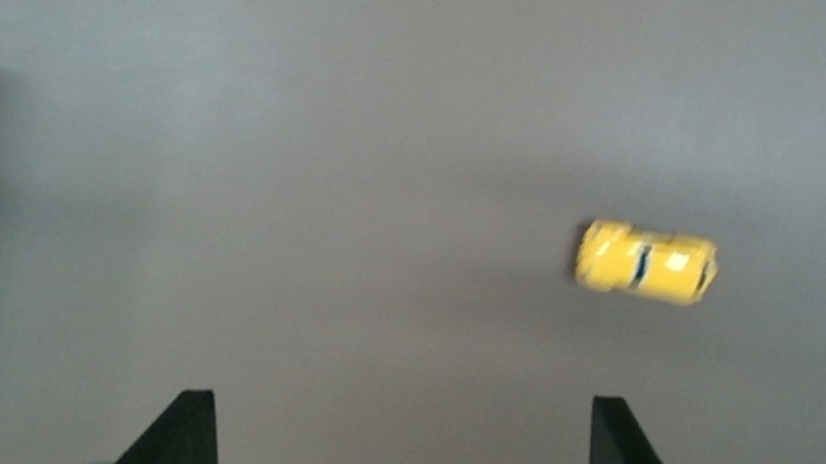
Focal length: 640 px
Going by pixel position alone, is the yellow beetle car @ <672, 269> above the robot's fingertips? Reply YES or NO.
YES.

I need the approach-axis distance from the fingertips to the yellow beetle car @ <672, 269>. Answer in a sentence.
Counting only the direction the gripper points, the yellow beetle car @ <672, 269> is ahead of the jaw tips by 12.1 inches.

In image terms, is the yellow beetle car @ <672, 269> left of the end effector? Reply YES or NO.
NO.

